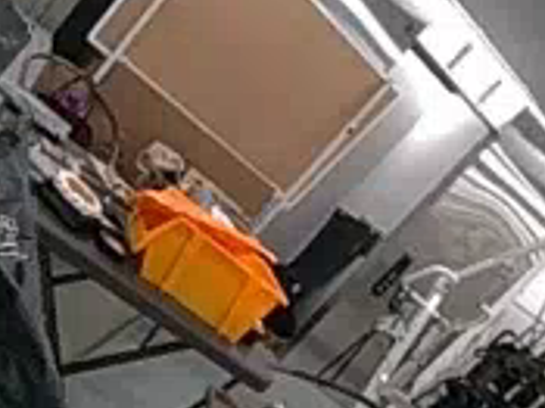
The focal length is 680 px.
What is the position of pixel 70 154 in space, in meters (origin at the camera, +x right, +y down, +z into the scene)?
(-0.504, -0.123, 1.650)

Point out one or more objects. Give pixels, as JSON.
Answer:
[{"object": "black packet", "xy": [10, 390]}]

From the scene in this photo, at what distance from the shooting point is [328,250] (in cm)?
520.1

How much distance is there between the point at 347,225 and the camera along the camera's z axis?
17.293 ft

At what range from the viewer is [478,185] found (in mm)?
4814

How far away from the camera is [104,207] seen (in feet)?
4.80

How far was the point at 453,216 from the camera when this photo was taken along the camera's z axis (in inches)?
190.26

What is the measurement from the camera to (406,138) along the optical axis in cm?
531.0

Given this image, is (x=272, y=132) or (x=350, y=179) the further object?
(x=350, y=179)

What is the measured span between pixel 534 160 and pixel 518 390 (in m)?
2.36

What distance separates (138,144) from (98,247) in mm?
2293

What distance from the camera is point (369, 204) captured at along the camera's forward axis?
5.30 metres

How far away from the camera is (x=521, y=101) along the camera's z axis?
15.335 feet

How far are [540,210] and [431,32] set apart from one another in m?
1.57

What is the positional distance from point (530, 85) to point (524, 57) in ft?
1.01

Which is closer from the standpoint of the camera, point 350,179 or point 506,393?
point 506,393

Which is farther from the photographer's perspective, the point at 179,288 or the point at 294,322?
the point at 294,322

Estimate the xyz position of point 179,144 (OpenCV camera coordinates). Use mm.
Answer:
(-509, -313, 3632)
